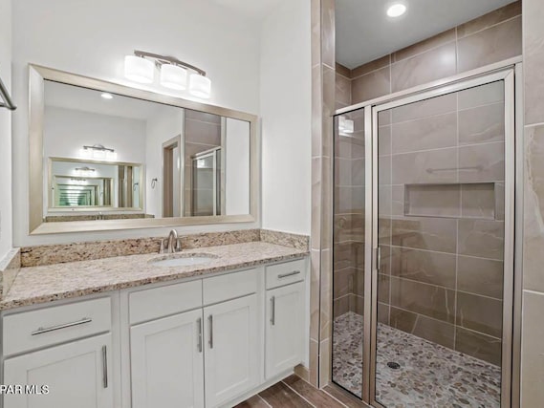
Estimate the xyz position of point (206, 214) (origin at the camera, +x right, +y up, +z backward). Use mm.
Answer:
(-492, -81, -2132)

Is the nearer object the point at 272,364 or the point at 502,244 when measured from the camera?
the point at 502,244

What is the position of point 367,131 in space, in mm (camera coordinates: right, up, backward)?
(592, 448, -1670)

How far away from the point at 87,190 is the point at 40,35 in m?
0.84

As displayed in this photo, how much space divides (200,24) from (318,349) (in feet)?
8.06

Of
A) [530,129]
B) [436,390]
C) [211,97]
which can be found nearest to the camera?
[530,129]

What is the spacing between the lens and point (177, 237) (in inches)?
75.3

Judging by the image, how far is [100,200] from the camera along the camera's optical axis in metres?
1.75

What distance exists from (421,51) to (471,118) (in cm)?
149

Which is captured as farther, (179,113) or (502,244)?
(179,113)

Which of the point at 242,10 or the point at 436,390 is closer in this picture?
the point at 436,390

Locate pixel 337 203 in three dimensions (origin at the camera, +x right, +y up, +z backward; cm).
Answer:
(45, 1, -186)

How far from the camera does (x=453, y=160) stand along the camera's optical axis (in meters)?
1.53

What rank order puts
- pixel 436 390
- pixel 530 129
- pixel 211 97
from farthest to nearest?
pixel 211 97, pixel 436 390, pixel 530 129

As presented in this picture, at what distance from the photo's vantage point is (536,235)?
103 cm

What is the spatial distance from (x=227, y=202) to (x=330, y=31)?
1429mm

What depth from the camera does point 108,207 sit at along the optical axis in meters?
1.77

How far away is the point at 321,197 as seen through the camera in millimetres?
1812

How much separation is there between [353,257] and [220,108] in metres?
1.48

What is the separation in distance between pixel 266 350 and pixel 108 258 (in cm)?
110

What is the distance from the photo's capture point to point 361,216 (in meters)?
1.71

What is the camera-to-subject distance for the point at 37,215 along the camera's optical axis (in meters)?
1.52

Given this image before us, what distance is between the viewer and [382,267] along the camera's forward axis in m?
1.68
